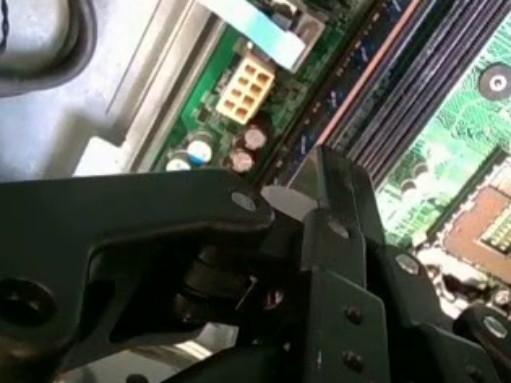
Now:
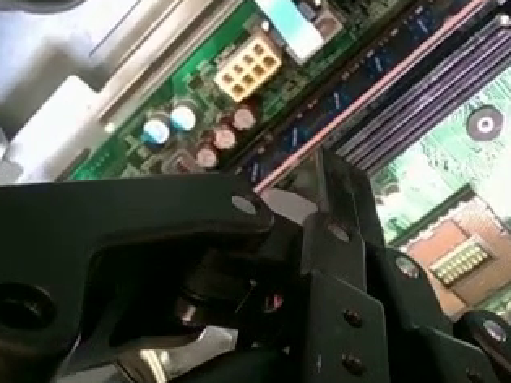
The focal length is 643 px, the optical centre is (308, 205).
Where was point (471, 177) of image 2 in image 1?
[498, 139]
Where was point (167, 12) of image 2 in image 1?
[163, 55]
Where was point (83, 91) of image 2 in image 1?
[106, 149]
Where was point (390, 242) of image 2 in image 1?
[434, 221]
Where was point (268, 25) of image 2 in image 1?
[251, 44]
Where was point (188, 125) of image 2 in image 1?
[206, 157]
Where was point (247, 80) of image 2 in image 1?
[247, 101]
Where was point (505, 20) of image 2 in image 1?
out of view
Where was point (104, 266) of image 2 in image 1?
on the gripper
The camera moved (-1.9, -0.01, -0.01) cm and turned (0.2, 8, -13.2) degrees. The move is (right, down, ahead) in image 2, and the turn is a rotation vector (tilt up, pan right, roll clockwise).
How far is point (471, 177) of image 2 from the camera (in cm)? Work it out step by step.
Same point in image 1: (498, 139)
Lens distortion: small
Without the rotation = (498, 139) rotated by (-0.2, -8, 13.2) degrees = (414, 177)
Parallax in x = 414 - 471 = -57 px
Pixels from centre = 414 - 308 = 106 px
Depth = (focal length * move right - pixels from centre * move ahead) / parallax = (643 * (-1.9) - 106 * (-0.01)) / (-57) = (-1221.7 - (-1.06)) / (-57) = -1220.64 / (-57) = 21.4 cm
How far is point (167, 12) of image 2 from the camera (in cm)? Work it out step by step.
Same point in image 1: (163, 55)
Lens distortion: small
Without the rotation = (163, 55) rotated by (-0.2, -8, 13.2) degrees = (106, 11)
Parallax in x = 106 - 167 = -61 px
Pixels from centre = 106 - 308 = -202 px
Depth = (focal length * move right - pixels from centre * move ahead) / parallax = (643 * (-1.9) - (-202) * (-0.01)) / (-61) = (-1221.7 - 2.02) / (-61) = -1223.72 / (-61) = 20.1 cm
